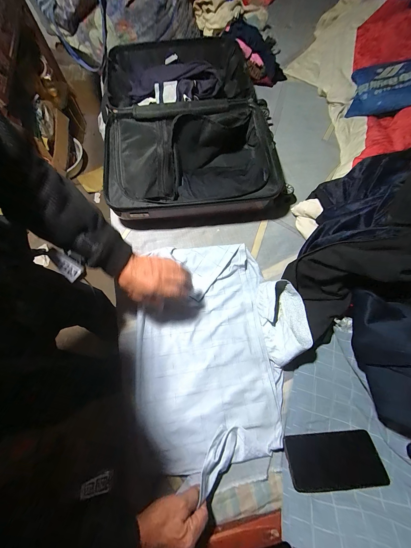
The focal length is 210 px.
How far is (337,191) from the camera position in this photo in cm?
55.6

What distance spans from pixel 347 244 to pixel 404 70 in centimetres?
73.8

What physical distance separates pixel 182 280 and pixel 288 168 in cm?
64.0

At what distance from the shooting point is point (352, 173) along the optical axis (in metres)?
0.549

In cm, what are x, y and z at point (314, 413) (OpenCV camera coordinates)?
(22.2, 28.5, 45.3)

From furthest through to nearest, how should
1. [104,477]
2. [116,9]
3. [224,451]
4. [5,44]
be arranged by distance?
[5,44] → [116,9] → [224,451] → [104,477]

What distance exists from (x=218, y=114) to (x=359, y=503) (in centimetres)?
98.7

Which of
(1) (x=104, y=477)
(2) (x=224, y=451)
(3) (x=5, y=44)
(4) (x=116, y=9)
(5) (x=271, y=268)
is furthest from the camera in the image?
(3) (x=5, y=44)

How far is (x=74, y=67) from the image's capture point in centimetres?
150.7

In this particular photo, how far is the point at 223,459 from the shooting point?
42.3 centimetres

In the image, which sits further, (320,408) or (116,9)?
(116,9)

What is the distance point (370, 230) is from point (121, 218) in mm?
599

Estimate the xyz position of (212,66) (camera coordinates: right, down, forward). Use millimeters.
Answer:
(23, -748, 745)

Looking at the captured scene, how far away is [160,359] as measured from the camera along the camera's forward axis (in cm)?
50.0

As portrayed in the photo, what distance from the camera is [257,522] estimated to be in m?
0.404

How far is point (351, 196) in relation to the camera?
0.520m

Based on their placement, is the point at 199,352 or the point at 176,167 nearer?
the point at 199,352

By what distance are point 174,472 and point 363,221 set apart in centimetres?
63.6

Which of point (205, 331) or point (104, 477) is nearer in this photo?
point (104, 477)

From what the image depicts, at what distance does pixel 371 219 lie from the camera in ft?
1.480

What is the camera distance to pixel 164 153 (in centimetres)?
64.3

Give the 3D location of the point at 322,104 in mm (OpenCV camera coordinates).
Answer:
(483, -705, 876)

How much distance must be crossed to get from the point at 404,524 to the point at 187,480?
0.350m
